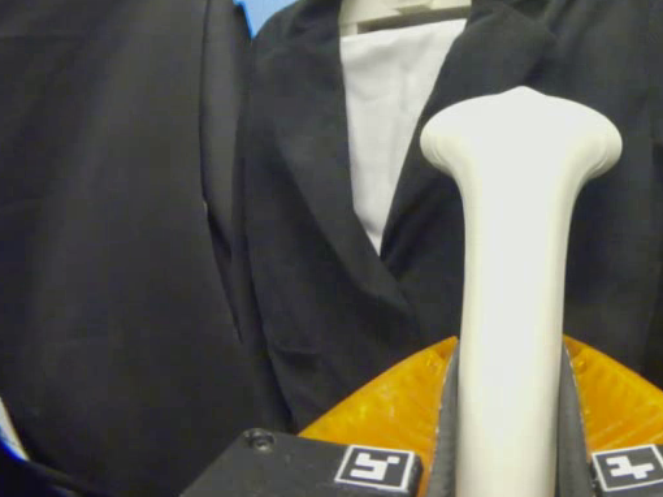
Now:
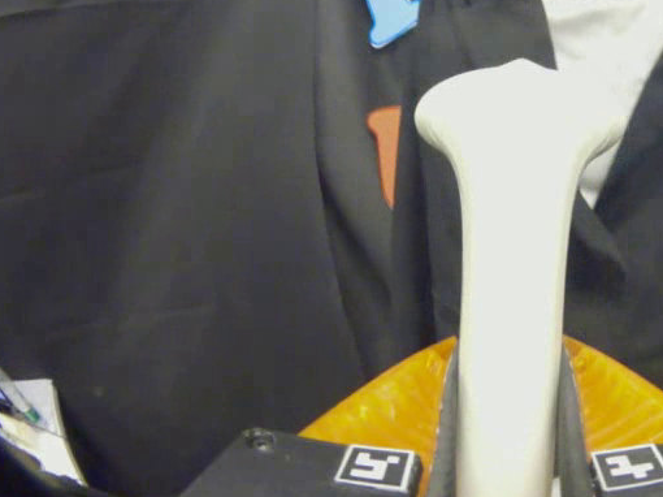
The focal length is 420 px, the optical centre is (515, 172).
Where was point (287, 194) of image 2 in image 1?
[177, 225]
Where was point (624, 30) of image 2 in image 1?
[412, 66]
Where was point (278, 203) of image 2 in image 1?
[169, 234]
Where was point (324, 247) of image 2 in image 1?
[214, 277]
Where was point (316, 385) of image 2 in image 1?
[223, 412]
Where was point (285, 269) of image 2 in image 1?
[179, 299]
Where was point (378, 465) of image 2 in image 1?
on the gripper
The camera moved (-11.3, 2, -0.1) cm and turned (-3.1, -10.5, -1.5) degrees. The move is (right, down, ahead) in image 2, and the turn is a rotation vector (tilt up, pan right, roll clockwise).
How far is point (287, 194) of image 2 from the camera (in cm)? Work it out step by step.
In image 1: (177, 225)
Lens distortion: too large to triangulate
Depth ≈ 81.6 cm
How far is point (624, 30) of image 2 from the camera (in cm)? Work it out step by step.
In image 1: (412, 66)
Lens distortion: too large to triangulate
Depth ≈ 31.3 cm
